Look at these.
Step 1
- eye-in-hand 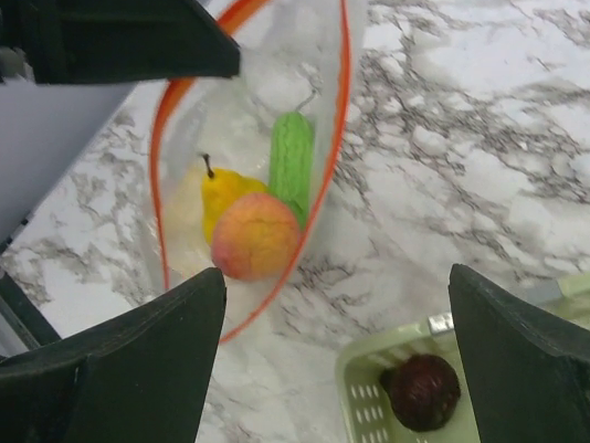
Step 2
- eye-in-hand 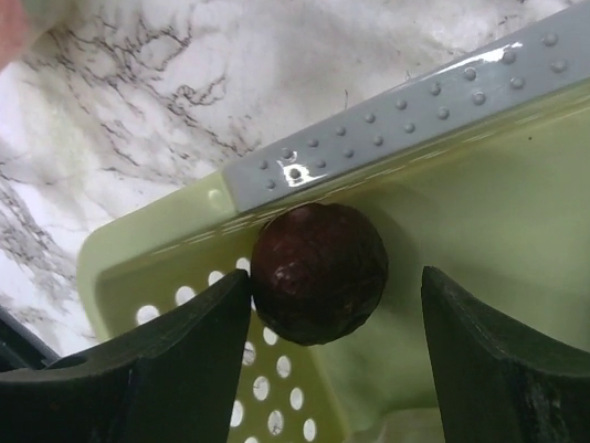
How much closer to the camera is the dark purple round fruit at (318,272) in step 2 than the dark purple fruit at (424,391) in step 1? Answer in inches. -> 6.4 inches.
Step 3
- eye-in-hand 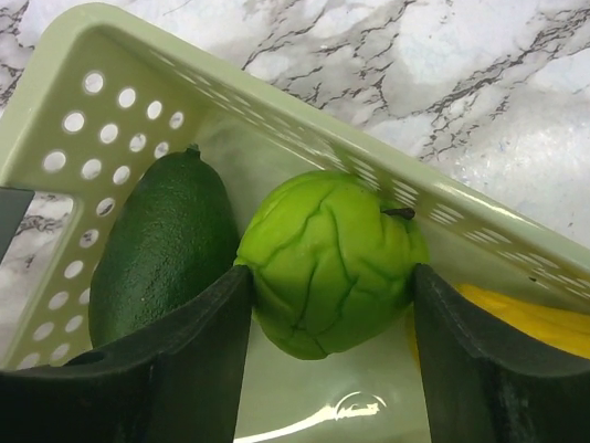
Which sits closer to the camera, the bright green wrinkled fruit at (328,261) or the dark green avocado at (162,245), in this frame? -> The bright green wrinkled fruit.
